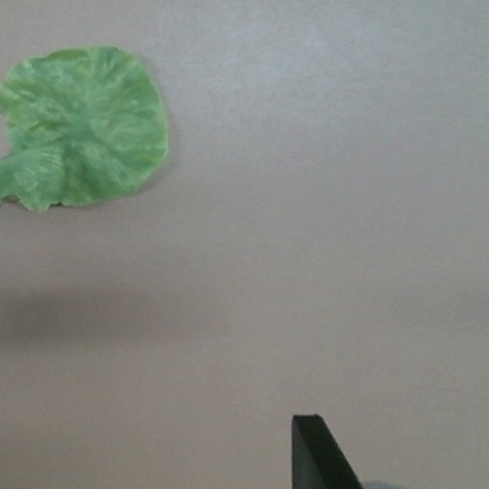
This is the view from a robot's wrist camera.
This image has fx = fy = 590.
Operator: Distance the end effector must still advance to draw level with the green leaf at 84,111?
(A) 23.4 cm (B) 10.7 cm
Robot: A
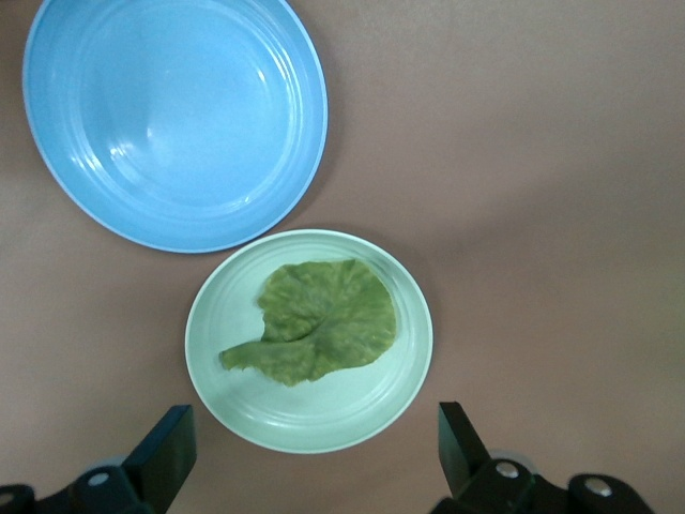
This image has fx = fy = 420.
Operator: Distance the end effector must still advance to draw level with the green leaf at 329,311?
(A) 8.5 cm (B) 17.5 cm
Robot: B
